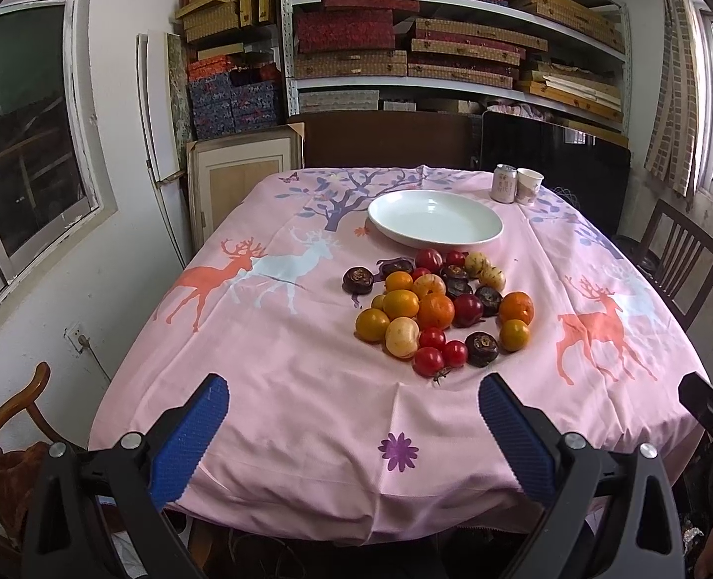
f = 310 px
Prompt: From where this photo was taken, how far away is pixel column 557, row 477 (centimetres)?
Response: Around 5.4 centimetres

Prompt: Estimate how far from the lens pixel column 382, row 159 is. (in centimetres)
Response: Around 138.7 centimetres

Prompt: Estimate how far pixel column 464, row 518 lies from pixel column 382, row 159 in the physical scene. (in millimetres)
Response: Around 1453 millimetres

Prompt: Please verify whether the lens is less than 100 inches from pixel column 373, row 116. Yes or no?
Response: Yes

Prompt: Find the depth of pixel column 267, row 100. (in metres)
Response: Around 1.319 metres

